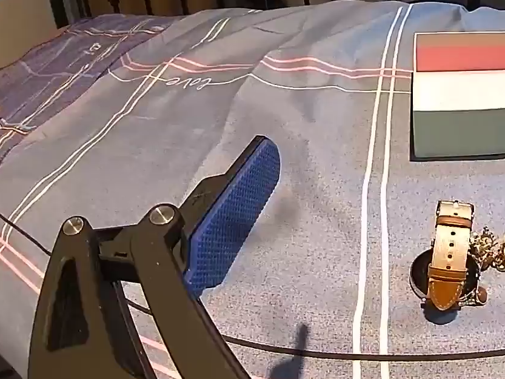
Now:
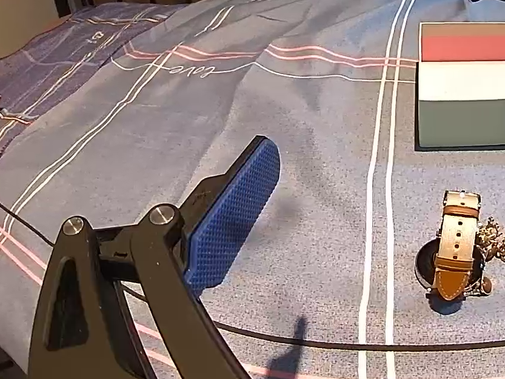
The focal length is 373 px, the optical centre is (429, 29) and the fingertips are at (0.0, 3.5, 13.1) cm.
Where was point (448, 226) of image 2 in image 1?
[441, 236]
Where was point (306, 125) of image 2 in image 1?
[301, 136]
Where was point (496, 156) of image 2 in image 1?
[491, 165]
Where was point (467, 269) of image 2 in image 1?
[461, 279]
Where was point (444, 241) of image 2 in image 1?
[437, 251]
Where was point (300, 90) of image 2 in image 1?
[296, 102]
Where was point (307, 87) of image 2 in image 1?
[303, 98]
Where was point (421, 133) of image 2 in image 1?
[416, 144]
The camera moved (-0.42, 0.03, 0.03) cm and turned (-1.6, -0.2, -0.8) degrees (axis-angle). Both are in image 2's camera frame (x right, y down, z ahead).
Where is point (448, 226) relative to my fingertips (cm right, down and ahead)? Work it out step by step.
In image 1: (441, 236)
Lens distortion: too large to triangulate
Estimated depth ≈ 16.2 cm
Right of the camera ≈ 0.9 cm
Down from the camera ≈ 9.5 cm
From the fingertips = (right, down, depth) - fingertips = (0.9, 9.5, 16.2) - (0.0, 3.5, 13.1) = (0.9, 6.0, 3.1) cm
Between the fingers? no
